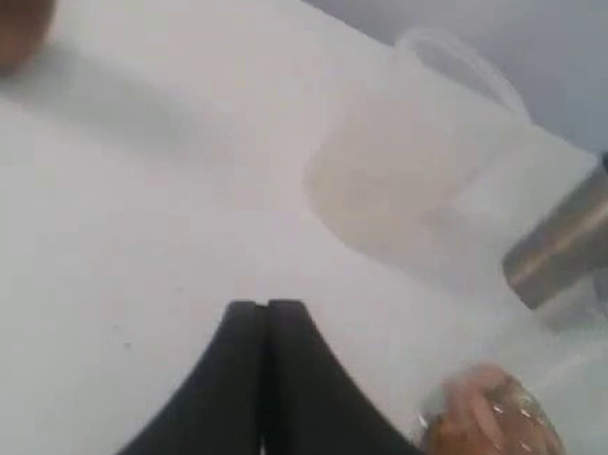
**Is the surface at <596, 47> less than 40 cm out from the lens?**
no

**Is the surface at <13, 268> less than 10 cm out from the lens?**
no

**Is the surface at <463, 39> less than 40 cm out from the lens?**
no

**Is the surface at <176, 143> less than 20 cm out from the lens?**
no

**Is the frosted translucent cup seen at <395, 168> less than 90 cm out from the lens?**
yes

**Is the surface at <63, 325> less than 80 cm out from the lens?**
yes

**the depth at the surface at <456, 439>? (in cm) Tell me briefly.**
Depth: 38.0 cm.

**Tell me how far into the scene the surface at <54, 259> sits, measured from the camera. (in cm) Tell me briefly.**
The camera is 34.5 cm from the surface at <54, 259>.

